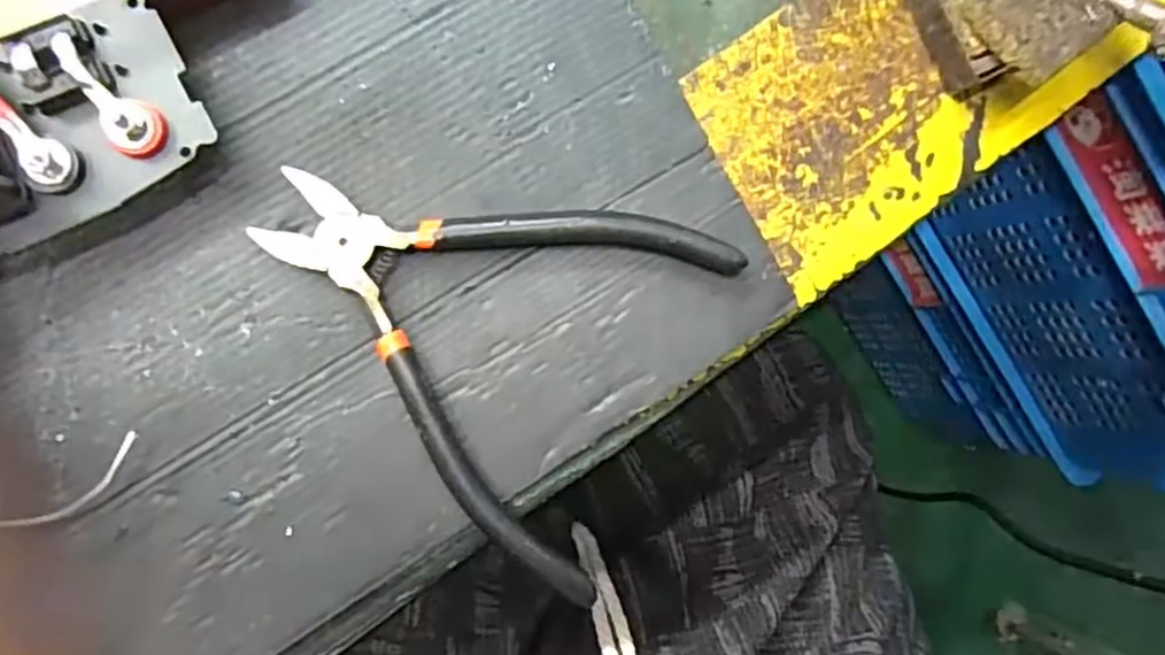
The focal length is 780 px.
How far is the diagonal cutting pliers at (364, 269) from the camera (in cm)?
25.0
